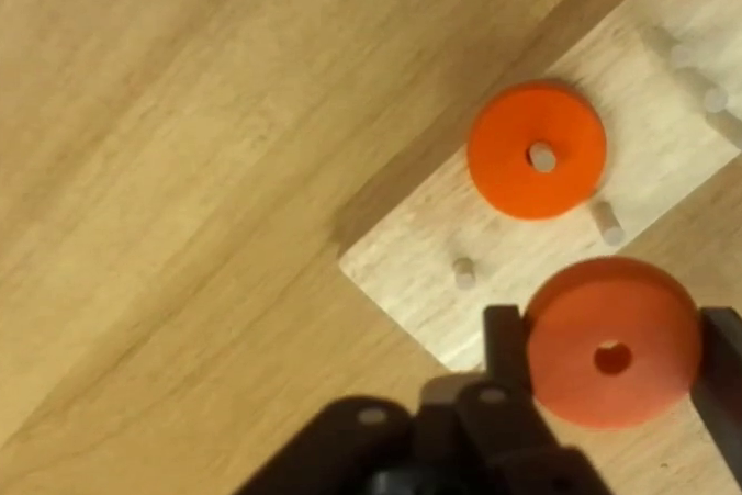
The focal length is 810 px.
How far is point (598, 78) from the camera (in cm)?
21.4
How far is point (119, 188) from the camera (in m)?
0.24
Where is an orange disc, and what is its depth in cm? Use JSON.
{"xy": [613, 313], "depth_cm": 15.6}
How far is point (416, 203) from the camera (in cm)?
22.8
